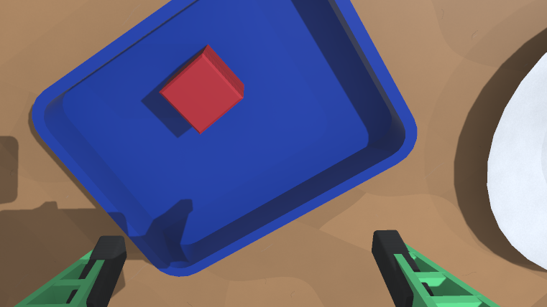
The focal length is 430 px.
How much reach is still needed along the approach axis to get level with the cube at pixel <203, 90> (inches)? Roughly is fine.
4in from the fingertips.
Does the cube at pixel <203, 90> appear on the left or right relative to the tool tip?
Going by the photo, left.
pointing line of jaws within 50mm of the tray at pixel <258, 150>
Yes
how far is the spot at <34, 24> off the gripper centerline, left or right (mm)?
About 113mm left, I think.
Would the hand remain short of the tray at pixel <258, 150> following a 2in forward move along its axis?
Yes
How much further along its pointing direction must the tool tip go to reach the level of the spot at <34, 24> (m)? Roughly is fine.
0.14m along the approach axis.
